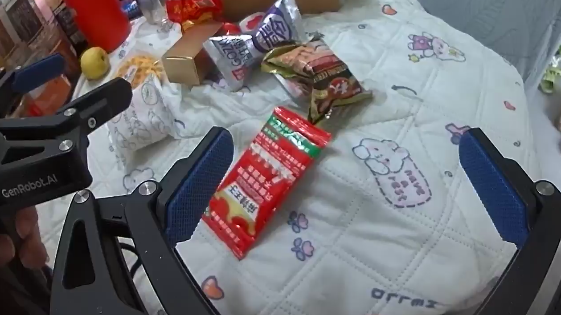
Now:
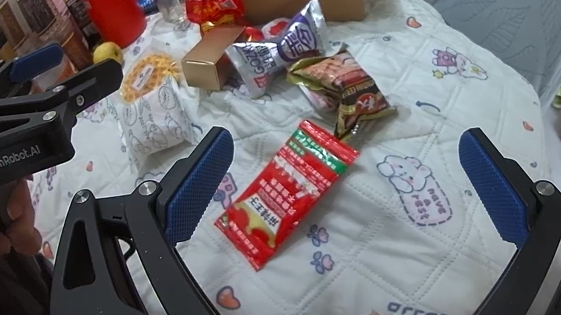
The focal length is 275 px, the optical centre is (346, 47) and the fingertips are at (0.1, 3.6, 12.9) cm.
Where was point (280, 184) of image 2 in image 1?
[257, 170]
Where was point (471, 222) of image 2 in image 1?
[453, 204]
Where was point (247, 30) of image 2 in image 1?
[225, 25]
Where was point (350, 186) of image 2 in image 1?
[324, 169]
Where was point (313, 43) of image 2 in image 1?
[287, 33]
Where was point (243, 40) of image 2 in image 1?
[221, 34]
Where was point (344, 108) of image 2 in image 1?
[316, 93]
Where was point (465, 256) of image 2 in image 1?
[449, 238]
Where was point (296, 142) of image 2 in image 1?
[271, 128]
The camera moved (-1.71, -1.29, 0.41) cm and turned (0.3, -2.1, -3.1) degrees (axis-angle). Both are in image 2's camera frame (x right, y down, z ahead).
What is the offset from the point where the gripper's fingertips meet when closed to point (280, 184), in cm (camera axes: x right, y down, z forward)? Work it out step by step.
Same point in image 1: (257, 170)
Lens distortion: too large to triangulate
Depth by eye ≈ 19.5 cm
Right of the camera ≈ -5.3 cm
Down from the camera ≈ 10.9 cm
From the fingertips = (right, down, depth) - fingertips = (-5.3, 10.9, 19.5) - (0.1, 3.6, 12.9) = (-5.4, 7.3, 6.6) cm
Between the fingers? no
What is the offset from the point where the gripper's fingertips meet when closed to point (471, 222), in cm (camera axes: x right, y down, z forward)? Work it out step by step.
Same point in image 1: (453, 204)
Lens distortion: too large to triangulate
Depth by eye ≈ 17.3 cm
Right of the camera ≈ 10.1 cm
Down from the camera ≈ 14.2 cm
From the fingertips = (right, down, depth) - fingertips = (10.1, 14.2, 17.3) - (0.1, 3.6, 12.9) = (10.0, 10.6, 4.4) cm
Between the fingers? no
